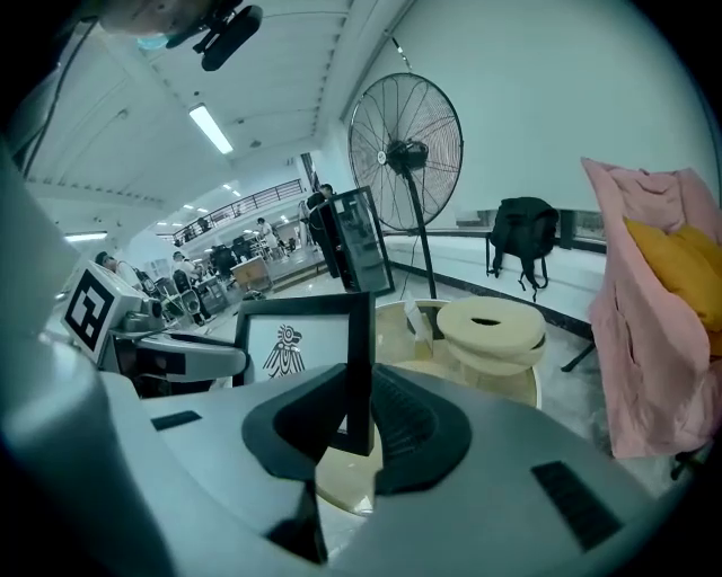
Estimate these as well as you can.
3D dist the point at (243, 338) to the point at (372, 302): 15 centimetres.
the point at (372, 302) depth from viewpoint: 12 centimetres.
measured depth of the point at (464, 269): 127 centimetres.
